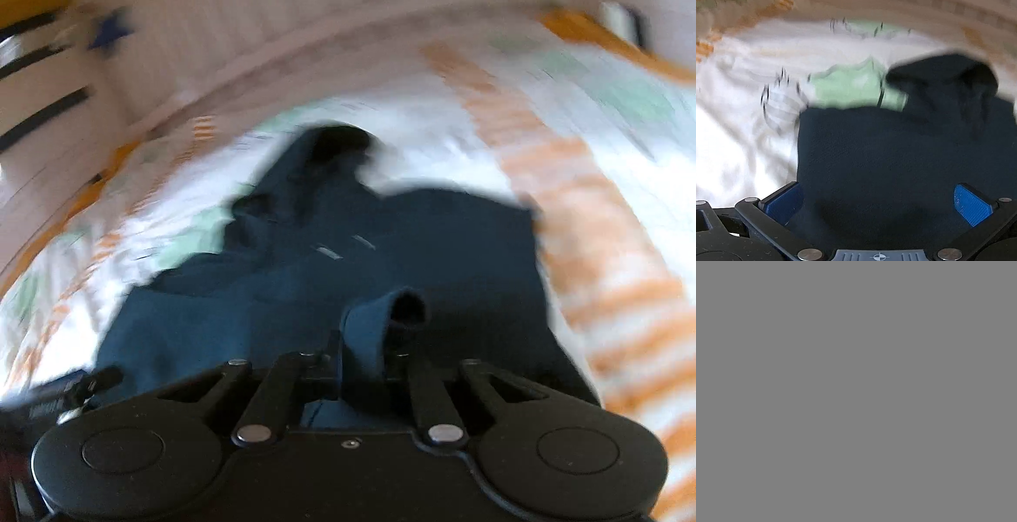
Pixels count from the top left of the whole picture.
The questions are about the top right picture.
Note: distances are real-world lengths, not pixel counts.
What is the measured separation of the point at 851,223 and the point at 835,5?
0.955 metres

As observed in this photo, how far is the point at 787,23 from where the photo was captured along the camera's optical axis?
65.0 centimetres

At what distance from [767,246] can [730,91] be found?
0.284 meters

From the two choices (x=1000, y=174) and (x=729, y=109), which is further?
(x=729, y=109)

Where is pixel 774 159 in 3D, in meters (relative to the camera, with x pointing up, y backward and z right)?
(-0.026, -0.205, -0.075)

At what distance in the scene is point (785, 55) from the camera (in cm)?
43.7

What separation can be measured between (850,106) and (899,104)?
69mm

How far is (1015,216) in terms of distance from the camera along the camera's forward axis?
7.2 centimetres

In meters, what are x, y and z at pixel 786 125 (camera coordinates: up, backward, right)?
(0.005, -0.247, -0.076)

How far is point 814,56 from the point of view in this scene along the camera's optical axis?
44.0 centimetres

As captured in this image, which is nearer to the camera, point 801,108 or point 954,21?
point 801,108

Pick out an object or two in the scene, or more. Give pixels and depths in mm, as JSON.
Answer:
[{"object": "duvet", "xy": [707, 141], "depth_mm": 206}]

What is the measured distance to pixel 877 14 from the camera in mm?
829

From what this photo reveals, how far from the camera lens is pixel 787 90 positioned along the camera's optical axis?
296mm

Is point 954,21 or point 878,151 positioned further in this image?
point 954,21

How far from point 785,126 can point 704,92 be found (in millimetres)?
159

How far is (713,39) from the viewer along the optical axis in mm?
467

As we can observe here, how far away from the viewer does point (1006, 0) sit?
34.01 inches
